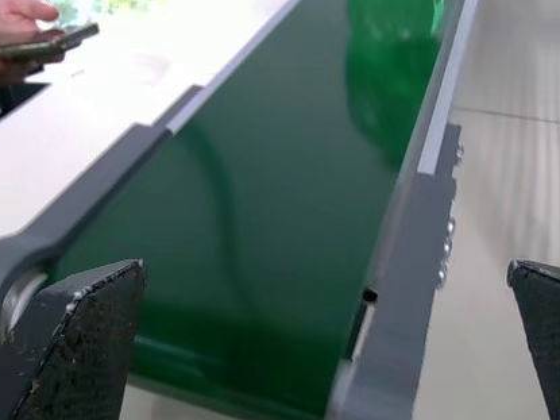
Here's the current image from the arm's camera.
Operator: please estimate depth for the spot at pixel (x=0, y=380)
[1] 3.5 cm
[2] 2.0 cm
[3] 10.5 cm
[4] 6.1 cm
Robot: 4
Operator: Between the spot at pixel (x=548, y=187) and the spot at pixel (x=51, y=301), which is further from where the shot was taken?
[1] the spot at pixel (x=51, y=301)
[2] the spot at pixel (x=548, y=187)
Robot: 2
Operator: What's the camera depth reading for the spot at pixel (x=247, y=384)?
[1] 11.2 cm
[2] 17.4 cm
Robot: 1
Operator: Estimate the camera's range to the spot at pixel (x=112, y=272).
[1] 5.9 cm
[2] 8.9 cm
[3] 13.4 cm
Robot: 2
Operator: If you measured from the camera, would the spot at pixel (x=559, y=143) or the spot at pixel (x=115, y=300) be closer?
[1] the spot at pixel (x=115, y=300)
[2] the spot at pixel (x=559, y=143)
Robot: 1
